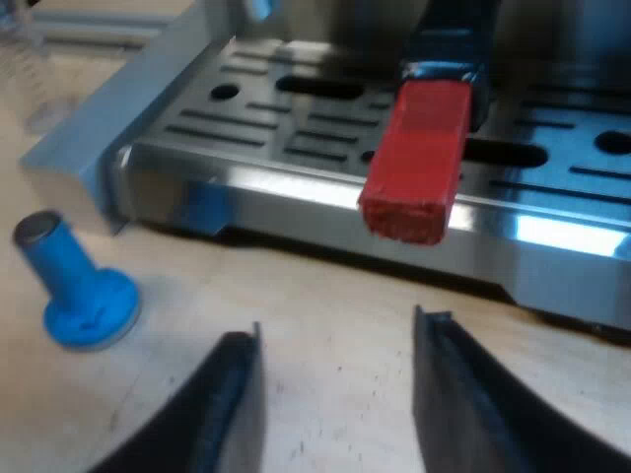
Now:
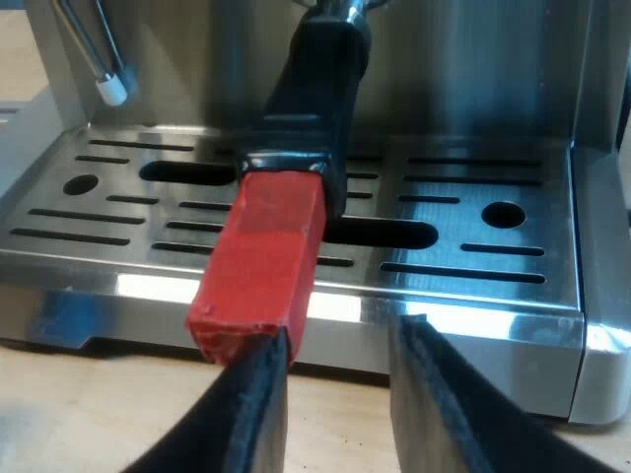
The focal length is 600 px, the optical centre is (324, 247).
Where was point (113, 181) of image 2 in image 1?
[252, 91]
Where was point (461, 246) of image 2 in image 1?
[570, 169]
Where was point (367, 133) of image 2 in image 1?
[490, 58]
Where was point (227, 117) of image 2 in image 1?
[356, 37]
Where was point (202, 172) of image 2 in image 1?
[330, 87]
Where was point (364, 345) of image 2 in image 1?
[465, 251]
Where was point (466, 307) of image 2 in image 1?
[567, 224]
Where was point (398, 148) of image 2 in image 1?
[520, 74]
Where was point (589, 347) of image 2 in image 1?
out of view
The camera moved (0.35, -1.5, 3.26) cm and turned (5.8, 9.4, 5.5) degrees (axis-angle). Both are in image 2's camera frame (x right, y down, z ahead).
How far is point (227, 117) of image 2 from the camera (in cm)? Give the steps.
Match in image 1: (356, 37)
Lens distortion: small
With the camera's turn undone = (356, 37) rotated by (-5.8, -9.4, -5.5) degrees = (241, 104)
Parallax in x = 241 - 227 = 14 px
Pixels from centre = 241 - 324 = -83 px
Depth = (focal length * move right - pixels from centre * move ahead) / parallax = (600 * 0.35 - (-83) * 3.26) / 14 = (210 - (-270.58)) / 14 = 480.58 / 14 = 34.3 cm
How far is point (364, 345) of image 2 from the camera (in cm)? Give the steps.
Match in image 1: (465, 251)
Lens distortion: small
With the camera's turn undone = (465, 251) rotated by (-5.8, -9.4, -5.5) degrees = (367, 303)
Parallax in y = 303 - 345 = -42 px
Pixels from centre = 303 - 247 = 56 px
Depth = (focal length * move down - pixels from centre * move ahead) / parallax = (600 * (-1.5) - 56 * 3.26) / (-42) = (-900 - 182.56) / (-42) = -1082.56 / (-42) = 25.8 cm
